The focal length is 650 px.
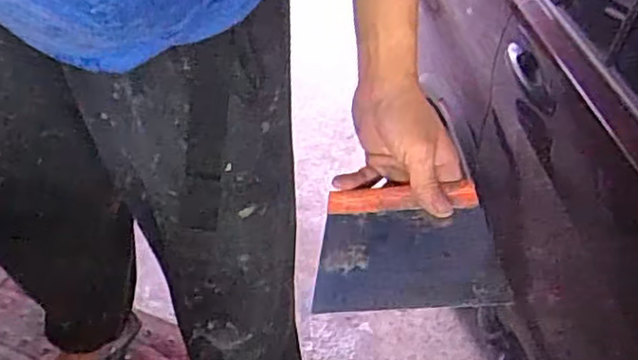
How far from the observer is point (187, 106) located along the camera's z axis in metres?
0.578

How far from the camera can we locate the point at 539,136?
149.6cm

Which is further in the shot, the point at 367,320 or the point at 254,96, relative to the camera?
the point at 367,320

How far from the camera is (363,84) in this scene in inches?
20.71

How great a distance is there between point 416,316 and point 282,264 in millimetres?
1679

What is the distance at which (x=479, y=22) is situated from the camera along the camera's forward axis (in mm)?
1764

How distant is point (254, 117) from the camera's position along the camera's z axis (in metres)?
0.599

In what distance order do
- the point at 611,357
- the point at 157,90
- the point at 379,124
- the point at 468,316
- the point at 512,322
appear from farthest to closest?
the point at 468,316 > the point at 512,322 > the point at 611,357 > the point at 157,90 > the point at 379,124

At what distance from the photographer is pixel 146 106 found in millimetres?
586

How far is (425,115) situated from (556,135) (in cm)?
104.5

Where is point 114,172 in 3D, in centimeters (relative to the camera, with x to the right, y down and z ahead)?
(-21.7, -0.8, 69.2)

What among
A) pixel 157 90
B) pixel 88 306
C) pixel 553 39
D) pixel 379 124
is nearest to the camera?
pixel 379 124

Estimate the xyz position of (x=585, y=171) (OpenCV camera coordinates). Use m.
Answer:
(0.558, -0.019, 1.371)

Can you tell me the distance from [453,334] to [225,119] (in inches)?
74.47

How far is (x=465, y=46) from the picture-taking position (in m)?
1.792

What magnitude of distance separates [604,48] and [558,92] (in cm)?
14.2

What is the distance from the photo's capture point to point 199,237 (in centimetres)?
66.1

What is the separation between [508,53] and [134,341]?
1071mm

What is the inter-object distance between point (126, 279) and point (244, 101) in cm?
55.9

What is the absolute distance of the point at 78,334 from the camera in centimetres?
97.6

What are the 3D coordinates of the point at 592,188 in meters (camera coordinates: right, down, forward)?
(0.564, 0.017, 1.352)

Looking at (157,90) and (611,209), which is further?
(611,209)

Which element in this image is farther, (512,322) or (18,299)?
(512,322)
